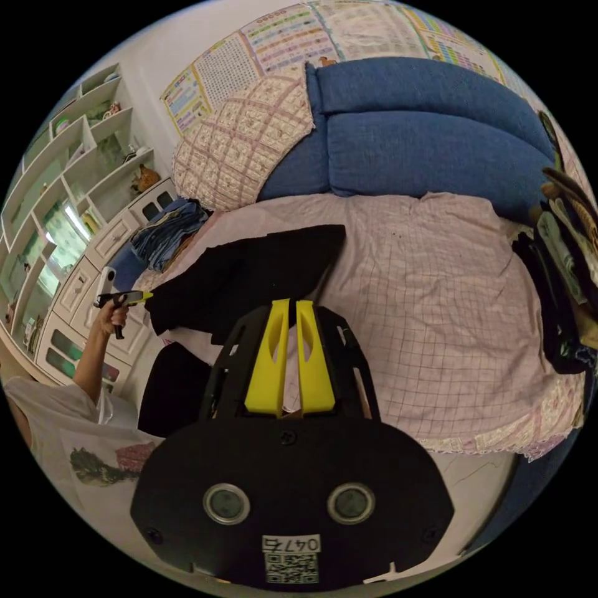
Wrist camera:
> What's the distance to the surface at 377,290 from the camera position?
0.458 metres
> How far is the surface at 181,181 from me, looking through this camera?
1.113 metres
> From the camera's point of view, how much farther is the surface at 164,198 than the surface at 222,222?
0.464 metres
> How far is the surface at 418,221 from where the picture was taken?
0.561 metres
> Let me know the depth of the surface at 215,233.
1.018 metres
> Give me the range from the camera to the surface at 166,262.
1.052 metres
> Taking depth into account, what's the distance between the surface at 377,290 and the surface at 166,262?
1.376 metres
